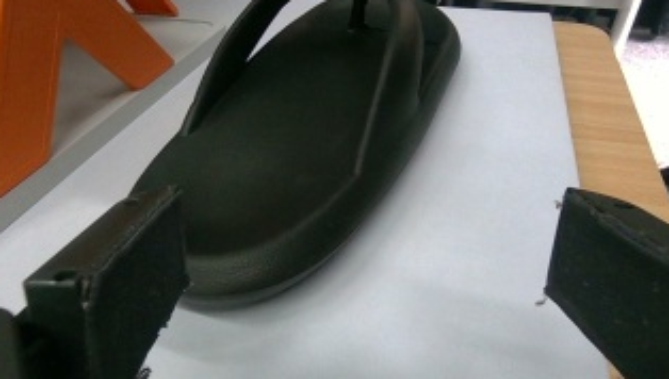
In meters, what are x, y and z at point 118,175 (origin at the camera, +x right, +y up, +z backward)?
(-0.103, 0.007, -0.217)

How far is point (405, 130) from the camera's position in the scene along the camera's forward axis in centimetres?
20.2

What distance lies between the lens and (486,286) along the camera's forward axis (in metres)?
0.17

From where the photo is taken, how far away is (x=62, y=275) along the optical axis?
2.46 inches

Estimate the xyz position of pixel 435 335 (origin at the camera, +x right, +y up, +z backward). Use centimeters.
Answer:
(3.3, -4.8, -15.1)

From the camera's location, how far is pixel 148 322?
3.16 inches

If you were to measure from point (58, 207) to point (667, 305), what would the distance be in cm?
21.5

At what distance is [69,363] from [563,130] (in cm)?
24.9

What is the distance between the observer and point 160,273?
0.09 metres

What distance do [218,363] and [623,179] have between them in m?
0.22

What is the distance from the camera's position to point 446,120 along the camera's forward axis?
0.837ft

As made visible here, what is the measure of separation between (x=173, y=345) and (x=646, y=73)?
1.93 meters

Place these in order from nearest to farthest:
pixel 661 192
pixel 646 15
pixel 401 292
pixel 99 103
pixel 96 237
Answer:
pixel 96 237, pixel 401 292, pixel 661 192, pixel 99 103, pixel 646 15

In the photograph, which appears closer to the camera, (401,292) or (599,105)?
(401,292)

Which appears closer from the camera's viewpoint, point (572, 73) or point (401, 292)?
point (401, 292)

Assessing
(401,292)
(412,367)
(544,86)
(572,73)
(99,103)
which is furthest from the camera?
(572,73)

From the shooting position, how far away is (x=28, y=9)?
0.608 ft

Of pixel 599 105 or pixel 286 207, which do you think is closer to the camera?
pixel 286 207

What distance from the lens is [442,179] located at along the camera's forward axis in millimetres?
214

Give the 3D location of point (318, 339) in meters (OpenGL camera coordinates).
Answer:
(-0.005, -0.049, -0.150)

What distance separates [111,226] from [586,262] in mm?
87

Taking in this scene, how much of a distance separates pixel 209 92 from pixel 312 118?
0.169ft

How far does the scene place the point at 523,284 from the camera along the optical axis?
0.17 m
